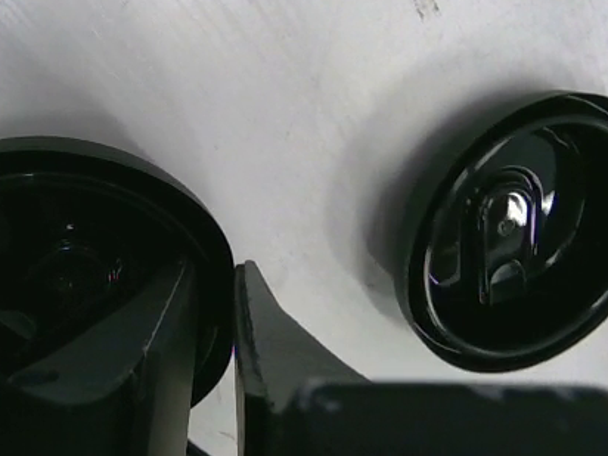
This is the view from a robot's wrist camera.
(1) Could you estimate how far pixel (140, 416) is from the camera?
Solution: 0.069 metres.
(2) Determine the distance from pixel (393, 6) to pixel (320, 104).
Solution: 0.031 metres.
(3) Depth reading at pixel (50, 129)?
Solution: 0.134 metres.
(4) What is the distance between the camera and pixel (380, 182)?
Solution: 0.176 metres.
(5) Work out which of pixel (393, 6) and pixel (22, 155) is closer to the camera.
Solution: Pixel (22, 155).
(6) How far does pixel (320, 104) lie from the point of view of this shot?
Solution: 0.157 metres.
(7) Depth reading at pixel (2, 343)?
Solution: 0.147 metres.
